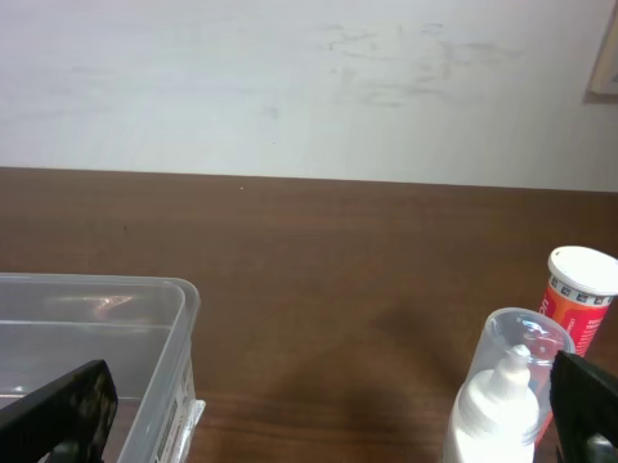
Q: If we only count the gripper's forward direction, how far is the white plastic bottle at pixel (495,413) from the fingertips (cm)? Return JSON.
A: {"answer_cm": 4.4}
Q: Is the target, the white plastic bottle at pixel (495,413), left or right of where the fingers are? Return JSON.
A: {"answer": "right"}
